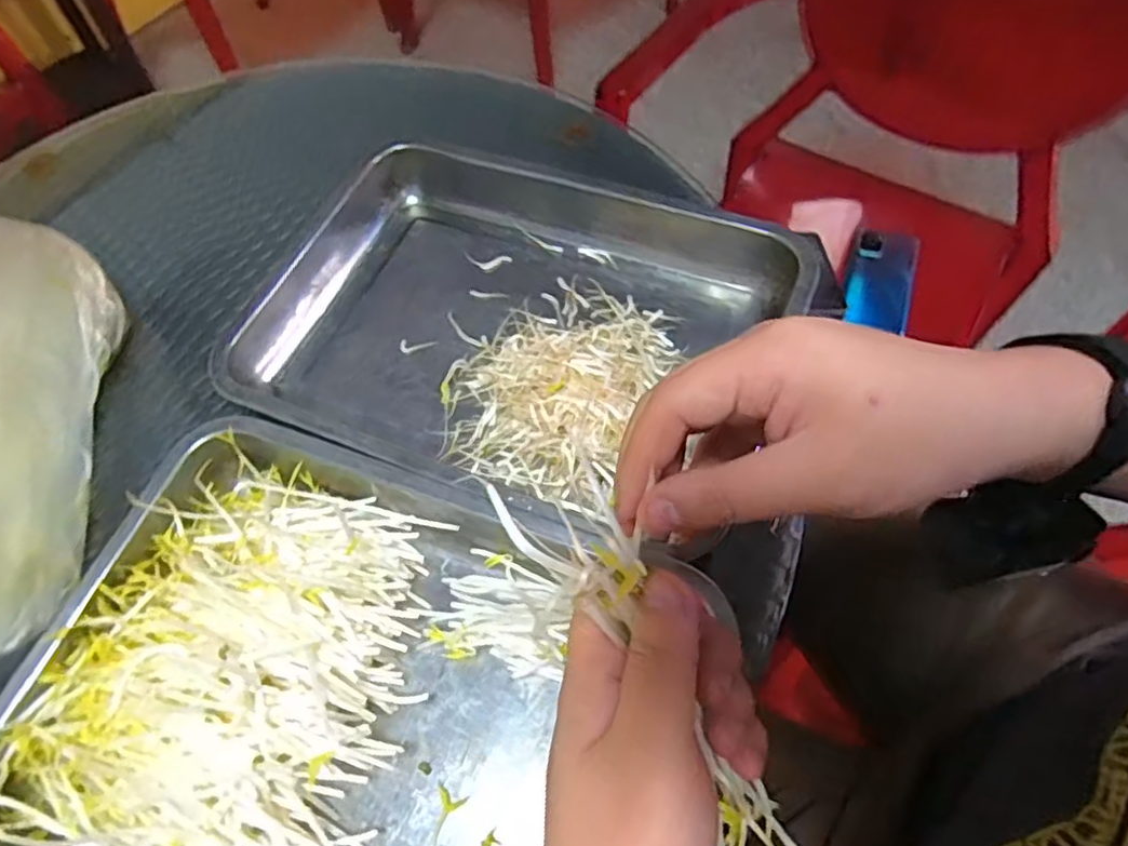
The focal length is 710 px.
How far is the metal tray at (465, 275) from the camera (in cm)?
49.2
